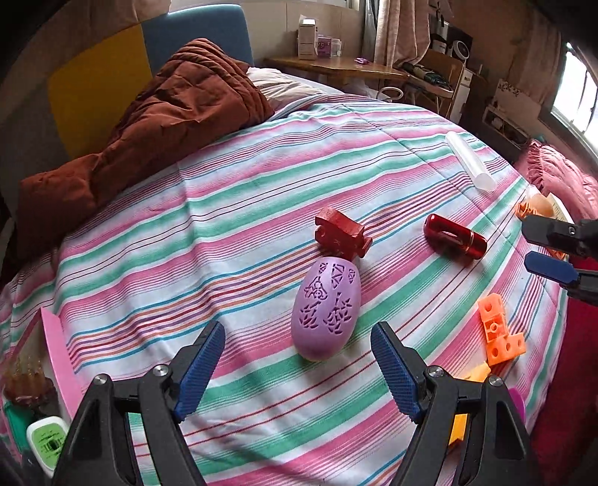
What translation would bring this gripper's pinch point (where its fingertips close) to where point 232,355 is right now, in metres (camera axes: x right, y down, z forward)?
(-0.043, 0.028, 0.010)

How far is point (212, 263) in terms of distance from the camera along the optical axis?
7.12 inches

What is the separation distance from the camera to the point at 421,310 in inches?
6.39

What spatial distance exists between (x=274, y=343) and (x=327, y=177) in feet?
0.623

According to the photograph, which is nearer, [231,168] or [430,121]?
[231,168]

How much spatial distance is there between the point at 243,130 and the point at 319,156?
143 millimetres

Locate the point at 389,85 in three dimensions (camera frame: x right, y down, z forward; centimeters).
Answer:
(44.2, -84.3, 79.2)

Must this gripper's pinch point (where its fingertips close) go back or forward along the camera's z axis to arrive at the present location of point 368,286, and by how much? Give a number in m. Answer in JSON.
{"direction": "forward", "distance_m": 0.045}

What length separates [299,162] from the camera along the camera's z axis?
0.265m

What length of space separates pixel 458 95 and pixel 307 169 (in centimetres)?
211.0

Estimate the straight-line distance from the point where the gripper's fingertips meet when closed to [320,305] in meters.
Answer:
0.018

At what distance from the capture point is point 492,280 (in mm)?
174

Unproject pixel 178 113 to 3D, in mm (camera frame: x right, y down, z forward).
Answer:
(-174, -216, 253)

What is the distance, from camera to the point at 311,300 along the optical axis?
0.141 m

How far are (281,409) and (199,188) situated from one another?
9.16 inches

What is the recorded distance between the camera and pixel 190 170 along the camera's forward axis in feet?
0.844

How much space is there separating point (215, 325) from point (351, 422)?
104mm

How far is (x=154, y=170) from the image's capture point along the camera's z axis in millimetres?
252

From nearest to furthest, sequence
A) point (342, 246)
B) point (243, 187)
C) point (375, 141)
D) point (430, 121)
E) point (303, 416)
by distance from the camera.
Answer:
point (303, 416)
point (342, 246)
point (243, 187)
point (375, 141)
point (430, 121)

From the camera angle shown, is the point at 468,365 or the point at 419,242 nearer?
the point at 468,365

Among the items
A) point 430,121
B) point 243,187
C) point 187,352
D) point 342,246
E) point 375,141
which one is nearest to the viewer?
point 187,352

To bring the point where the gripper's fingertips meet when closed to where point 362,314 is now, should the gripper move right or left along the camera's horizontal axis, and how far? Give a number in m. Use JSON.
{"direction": "right", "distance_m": 0.049}

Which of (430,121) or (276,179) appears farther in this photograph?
(430,121)

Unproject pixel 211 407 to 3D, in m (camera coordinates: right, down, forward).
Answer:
(-0.055, 0.095, 0.119)

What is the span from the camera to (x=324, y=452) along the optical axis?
0.105 meters

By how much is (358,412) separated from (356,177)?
23.9 centimetres

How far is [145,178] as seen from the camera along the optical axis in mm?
252
